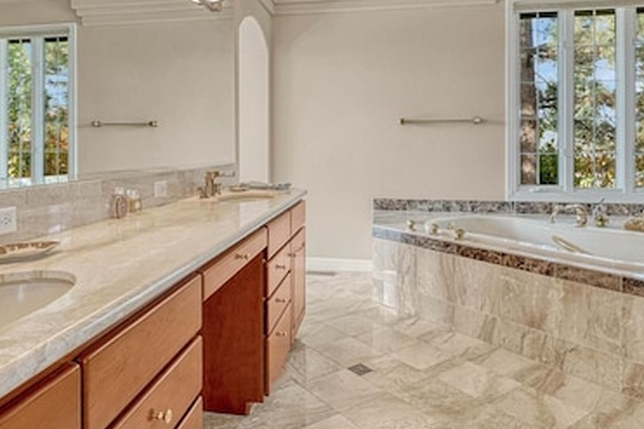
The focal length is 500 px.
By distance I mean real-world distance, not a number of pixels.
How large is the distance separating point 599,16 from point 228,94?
3080 millimetres

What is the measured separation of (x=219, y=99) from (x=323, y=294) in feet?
5.72

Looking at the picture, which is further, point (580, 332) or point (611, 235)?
point (611, 235)

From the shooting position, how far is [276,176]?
4421 mm

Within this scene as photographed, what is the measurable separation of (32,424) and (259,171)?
342 centimetres

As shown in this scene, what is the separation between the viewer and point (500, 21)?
402 cm

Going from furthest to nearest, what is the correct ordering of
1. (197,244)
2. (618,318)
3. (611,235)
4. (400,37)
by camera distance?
(400,37), (611,235), (618,318), (197,244)

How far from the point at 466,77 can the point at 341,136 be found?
1.13 meters

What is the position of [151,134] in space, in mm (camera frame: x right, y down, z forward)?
(-793, -373, 2239)

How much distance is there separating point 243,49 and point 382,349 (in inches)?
85.8

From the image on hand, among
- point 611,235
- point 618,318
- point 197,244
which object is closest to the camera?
point 197,244

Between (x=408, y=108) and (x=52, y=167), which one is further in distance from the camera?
(x=408, y=108)

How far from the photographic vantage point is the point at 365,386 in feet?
8.14

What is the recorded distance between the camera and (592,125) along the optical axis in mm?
4127

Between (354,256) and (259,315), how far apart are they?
2.38 m

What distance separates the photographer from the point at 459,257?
3.16m

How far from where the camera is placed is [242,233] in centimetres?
166

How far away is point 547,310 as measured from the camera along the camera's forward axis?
2.72 m

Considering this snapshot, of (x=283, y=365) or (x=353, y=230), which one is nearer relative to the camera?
(x=283, y=365)

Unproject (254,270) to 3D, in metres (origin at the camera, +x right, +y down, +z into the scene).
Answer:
(-0.29, 0.23, 2.13)

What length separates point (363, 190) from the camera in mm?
4371

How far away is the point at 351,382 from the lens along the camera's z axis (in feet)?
8.24

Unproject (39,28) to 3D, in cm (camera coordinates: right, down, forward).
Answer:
(-91, -59, 148)
